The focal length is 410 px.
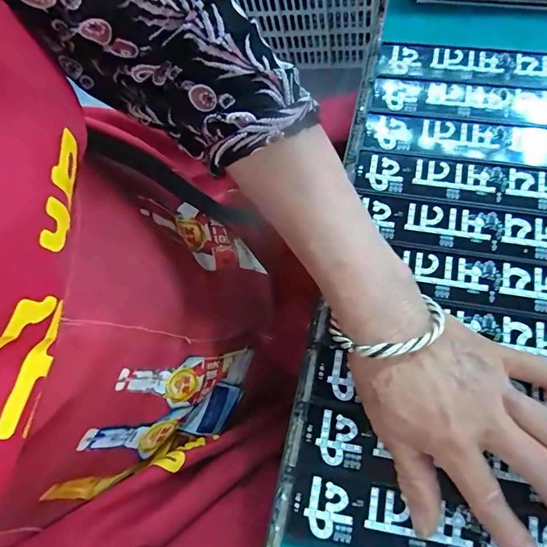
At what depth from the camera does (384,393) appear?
0.750 ft

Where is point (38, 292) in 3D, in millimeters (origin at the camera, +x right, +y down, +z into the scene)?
(-104, 8, 200)

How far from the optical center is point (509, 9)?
360mm

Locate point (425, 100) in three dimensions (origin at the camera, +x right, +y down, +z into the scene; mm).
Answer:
(131, -148, 329)

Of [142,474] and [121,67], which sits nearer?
[121,67]

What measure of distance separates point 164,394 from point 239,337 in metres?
0.081

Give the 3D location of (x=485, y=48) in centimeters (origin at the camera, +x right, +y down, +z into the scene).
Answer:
(19.2, -20.3, 33.7)

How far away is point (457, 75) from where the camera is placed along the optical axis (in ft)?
1.096

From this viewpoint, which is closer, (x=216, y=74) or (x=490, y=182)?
(x=216, y=74)

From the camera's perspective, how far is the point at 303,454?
0.873 ft

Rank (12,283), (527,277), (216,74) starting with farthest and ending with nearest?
(527,277) > (216,74) > (12,283)

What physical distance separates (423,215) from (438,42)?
0.176 metres

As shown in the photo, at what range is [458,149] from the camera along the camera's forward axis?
1.024 feet

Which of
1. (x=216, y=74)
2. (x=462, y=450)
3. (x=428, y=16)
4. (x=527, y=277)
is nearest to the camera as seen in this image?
(x=462, y=450)

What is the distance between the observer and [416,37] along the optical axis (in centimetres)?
35.4

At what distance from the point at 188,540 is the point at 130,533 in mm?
38

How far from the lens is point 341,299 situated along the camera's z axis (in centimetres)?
23.9

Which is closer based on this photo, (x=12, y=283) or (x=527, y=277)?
(x=12, y=283)

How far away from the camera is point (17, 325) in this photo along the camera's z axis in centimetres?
19.3

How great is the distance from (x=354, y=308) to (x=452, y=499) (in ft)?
0.428

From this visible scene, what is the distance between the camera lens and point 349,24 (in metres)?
1.097

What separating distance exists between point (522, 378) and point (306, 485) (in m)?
0.148

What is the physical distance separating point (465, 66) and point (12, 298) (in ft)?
1.220
